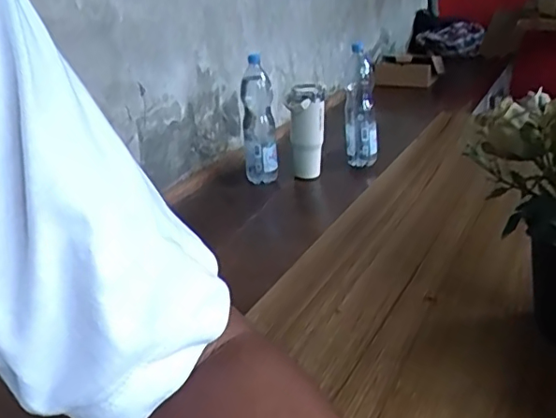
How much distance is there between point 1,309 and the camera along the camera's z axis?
0.747 ft

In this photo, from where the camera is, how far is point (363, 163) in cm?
168.3

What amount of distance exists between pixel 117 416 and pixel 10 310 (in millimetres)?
67

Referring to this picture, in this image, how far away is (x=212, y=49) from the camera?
1641 mm

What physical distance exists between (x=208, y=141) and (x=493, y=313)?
127.0 cm

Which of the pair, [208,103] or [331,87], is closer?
[208,103]

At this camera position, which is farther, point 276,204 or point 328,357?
point 276,204

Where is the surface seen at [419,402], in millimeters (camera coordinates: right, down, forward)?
(85, 116, 339)

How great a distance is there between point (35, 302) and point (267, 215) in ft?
4.579

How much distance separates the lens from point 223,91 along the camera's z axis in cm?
164.9

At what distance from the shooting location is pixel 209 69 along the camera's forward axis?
161.6 centimetres

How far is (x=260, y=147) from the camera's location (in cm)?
154.1

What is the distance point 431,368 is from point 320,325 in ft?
0.288

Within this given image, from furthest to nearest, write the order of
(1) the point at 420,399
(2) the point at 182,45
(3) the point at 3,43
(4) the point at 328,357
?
(2) the point at 182,45
(4) the point at 328,357
(1) the point at 420,399
(3) the point at 3,43

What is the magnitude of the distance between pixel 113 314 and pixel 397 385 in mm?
196

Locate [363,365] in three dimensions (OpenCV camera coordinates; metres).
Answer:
(0.056, 0.102, 0.372)

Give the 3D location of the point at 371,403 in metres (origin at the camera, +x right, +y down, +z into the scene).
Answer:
(0.056, 0.117, 0.342)

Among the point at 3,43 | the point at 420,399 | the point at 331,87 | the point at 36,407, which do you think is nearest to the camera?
the point at 3,43

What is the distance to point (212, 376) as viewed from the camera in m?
0.253

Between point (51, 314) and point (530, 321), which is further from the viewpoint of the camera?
point (530, 321)

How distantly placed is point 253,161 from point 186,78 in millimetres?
291

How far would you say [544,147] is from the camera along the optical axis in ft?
1.072

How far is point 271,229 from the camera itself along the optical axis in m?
1.613
